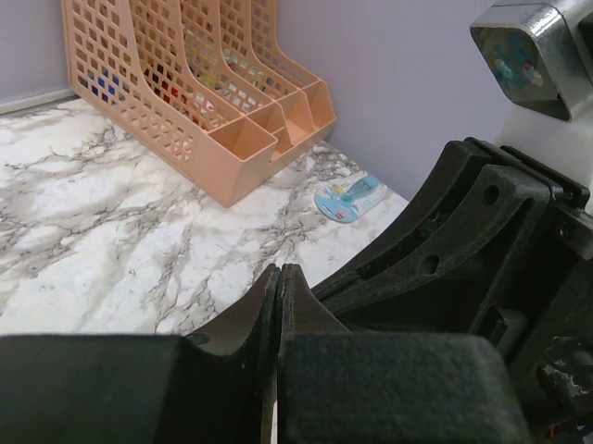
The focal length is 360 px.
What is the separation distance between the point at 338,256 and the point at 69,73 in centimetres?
48.3

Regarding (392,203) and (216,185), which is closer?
(216,185)

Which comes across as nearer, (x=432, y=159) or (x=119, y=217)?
(x=119, y=217)

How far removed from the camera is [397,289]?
0.14m

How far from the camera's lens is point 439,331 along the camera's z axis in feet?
0.52

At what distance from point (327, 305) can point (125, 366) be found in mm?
128

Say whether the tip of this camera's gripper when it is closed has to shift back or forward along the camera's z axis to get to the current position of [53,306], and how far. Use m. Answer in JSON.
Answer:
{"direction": "forward", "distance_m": 0.199}

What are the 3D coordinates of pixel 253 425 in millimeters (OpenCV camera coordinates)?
(-9, 37, 68)

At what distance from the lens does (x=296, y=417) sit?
0.096 feet

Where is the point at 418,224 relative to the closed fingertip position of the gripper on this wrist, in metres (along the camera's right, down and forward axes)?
(0.057, -0.020, 0.004)

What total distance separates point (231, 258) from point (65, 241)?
184 millimetres

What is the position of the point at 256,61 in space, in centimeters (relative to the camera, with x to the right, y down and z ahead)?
(-7.9, -30.0, 65.5)

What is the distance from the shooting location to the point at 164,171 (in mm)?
514

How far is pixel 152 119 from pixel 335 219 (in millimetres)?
306

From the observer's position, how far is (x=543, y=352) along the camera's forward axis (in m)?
0.14

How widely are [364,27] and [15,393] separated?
27.66 inches

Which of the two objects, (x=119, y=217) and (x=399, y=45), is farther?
(x=399, y=45)

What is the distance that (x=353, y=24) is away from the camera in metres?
0.63

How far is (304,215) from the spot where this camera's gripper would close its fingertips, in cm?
41.5

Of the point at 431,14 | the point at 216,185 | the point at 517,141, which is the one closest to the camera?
the point at 517,141

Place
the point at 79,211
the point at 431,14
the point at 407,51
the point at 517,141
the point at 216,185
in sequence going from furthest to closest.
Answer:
the point at 407,51 → the point at 431,14 → the point at 216,185 → the point at 79,211 → the point at 517,141

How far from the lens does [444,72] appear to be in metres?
0.59

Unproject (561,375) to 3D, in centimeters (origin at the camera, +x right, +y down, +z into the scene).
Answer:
(28.3, 16.1, 38.9)

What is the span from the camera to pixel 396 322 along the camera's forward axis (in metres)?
0.16

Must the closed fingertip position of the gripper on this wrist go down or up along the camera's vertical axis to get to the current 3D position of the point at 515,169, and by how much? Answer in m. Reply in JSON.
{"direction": "up", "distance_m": 0.039}

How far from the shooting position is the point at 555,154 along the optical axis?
133mm

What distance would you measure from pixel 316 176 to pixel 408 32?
278mm
